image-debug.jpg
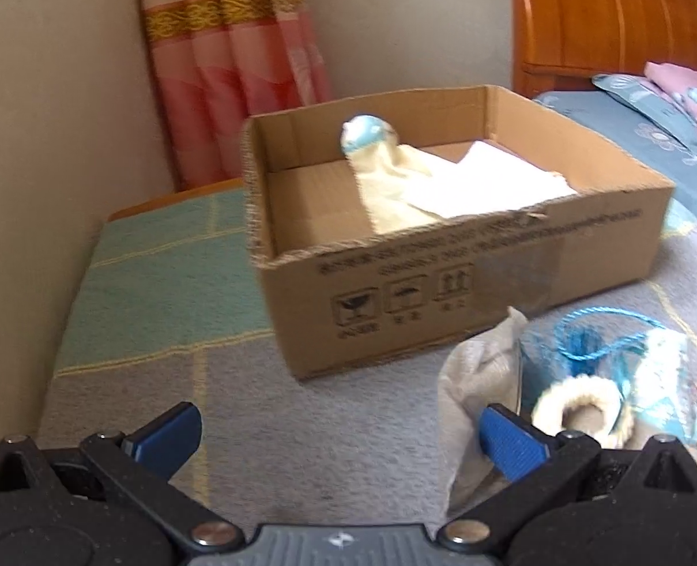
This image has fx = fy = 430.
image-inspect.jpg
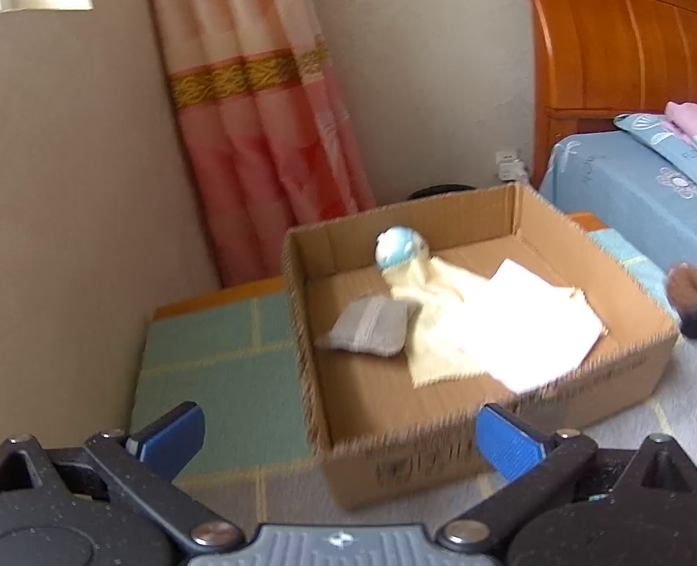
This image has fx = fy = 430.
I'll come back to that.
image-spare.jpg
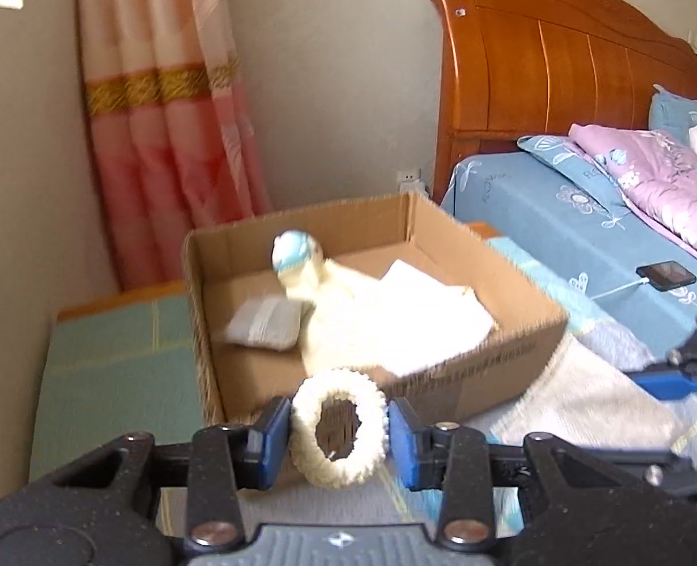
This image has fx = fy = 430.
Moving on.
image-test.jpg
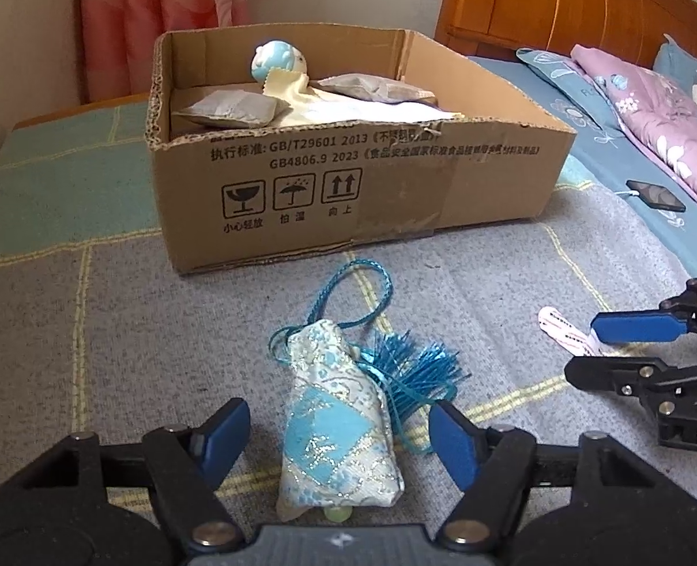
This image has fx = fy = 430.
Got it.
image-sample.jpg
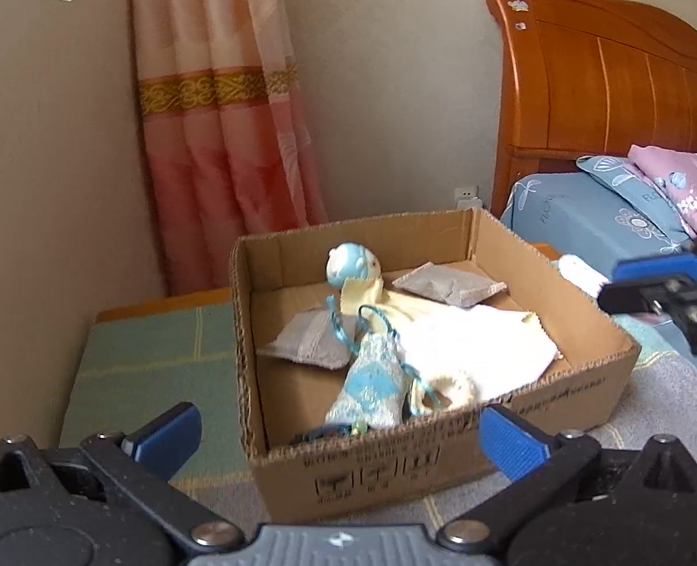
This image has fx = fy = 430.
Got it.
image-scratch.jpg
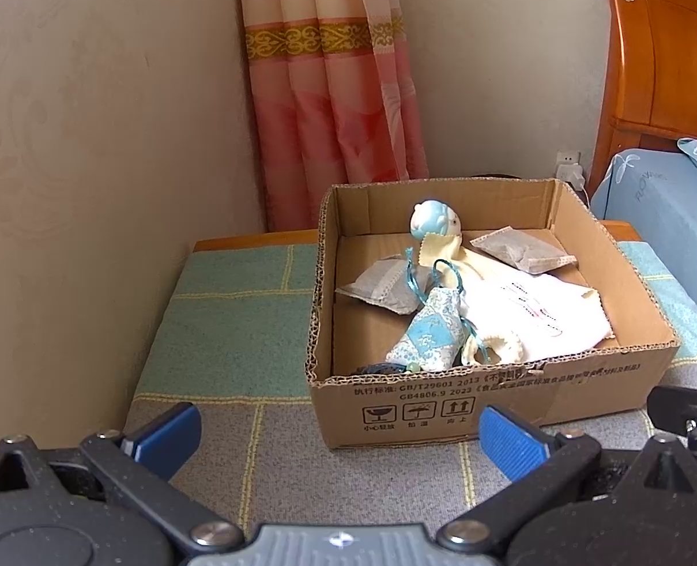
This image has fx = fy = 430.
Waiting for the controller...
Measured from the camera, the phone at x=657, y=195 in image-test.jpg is 65.8 cm away.
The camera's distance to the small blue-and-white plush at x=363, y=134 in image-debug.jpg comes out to 35.0 cm.
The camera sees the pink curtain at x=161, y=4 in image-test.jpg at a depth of 57.3 cm.
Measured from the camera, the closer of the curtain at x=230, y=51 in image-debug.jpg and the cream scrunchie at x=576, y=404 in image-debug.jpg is the cream scrunchie.
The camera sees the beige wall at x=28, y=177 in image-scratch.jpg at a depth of 21.5 cm.
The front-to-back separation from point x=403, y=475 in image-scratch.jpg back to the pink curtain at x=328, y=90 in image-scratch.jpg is 47.8 cm.
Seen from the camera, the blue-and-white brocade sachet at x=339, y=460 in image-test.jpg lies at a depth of 12.3 cm.
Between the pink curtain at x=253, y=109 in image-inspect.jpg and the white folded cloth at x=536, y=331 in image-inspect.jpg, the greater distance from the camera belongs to the pink curtain.
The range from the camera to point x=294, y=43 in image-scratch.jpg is 67.0 cm.
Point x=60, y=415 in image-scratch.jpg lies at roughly 23.5 cm from the camera.
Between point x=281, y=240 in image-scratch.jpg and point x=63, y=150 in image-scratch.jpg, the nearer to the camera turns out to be point x=63, y=150 in image-scratch.jpg.
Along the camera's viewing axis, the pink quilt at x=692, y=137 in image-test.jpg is 73.7 cm out.
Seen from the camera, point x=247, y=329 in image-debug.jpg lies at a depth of 25.0 cm.
